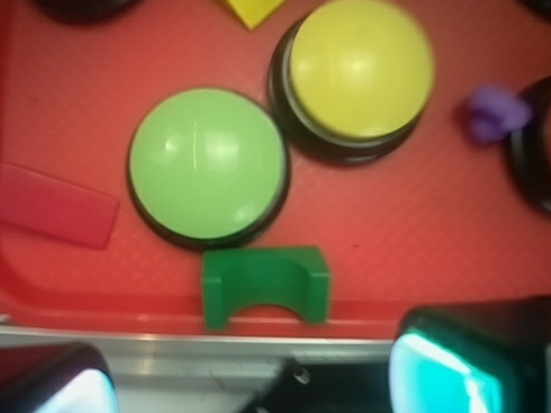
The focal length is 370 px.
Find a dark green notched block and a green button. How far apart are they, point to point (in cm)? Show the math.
Dark green notched block: pixel (243, 278), depth ≈ 18.7 cm
Green button: pixel (207, 154), depth ≈ 17.3 cm
Offset in the image plane ≈ 6.1 cm
Depth offset = 18.7 - 17.3 = 1.4 cm
Straight-line distance = √(offset in the image plane² + depth offset²) = √(6.1² + 1.4²) = 6.3 cm
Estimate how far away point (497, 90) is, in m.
0.197
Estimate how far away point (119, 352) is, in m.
0.195
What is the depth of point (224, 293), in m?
0.176
